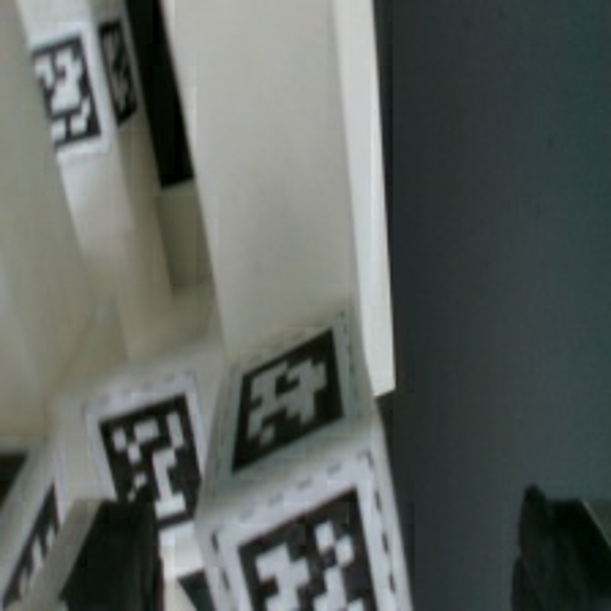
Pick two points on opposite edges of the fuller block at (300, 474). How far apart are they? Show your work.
Real span ~ 2.8 cm
Opposite edges: (204, 490), (384, 461)
Apparent span = sqrt((384 - 204)**2 + (490 - 461)**2) = 182 px
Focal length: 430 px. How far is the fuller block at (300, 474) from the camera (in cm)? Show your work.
Distance = focal length * real span / apparent span = 430 * 2.8 / 182 = 6.6 cm
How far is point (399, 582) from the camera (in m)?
0.071
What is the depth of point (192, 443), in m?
0.095
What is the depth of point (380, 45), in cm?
18.0
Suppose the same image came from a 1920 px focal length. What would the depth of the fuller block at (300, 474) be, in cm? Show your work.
Distance = focal length * real span / apparent span = 1920 * 2.8 / 182 = 29.5 cm
